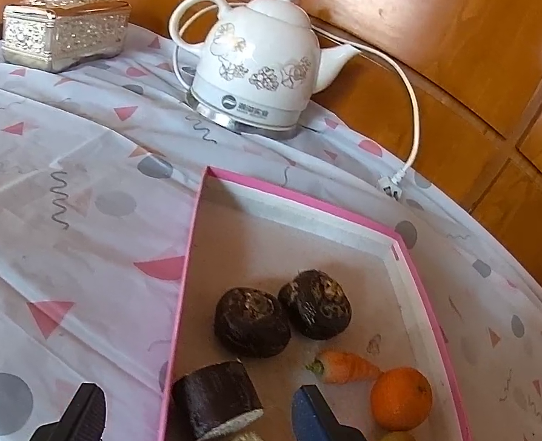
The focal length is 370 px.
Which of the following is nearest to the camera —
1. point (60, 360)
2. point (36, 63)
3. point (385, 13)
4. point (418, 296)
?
point (60, 360)

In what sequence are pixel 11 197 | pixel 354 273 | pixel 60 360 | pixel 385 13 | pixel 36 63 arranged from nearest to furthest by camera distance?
1. pixel 60 360
2. pixel 11 197
3. pixel 354 273
4. pixel 36 63
5. pixel 385 13

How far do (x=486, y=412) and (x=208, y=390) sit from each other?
0.873 feet

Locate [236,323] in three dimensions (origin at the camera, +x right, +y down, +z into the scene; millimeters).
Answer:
(-17, 52, 183)

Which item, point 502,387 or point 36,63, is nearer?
point 502,387

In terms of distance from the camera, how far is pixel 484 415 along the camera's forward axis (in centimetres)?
25.1

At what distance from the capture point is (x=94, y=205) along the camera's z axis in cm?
24.2

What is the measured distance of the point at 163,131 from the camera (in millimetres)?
357

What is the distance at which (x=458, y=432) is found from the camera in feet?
0.61

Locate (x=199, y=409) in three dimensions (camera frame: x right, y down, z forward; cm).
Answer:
(-2.6, 7.3, 13.0)

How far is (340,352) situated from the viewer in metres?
0.20

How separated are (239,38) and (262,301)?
1.039 ft

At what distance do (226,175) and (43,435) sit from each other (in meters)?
0.24

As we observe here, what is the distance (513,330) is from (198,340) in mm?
420

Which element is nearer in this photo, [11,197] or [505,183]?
[11,197]

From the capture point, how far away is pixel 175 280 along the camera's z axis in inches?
8.58

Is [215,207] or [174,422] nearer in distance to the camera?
[174,422]

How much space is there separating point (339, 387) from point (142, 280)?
0.440 ft

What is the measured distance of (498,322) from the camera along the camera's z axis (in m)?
0.39

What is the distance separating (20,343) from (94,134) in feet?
0.72

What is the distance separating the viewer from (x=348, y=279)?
0.29 meters

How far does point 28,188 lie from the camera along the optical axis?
229 mm

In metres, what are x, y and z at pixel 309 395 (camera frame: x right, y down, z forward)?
(0.013, 0.051, 0.101)
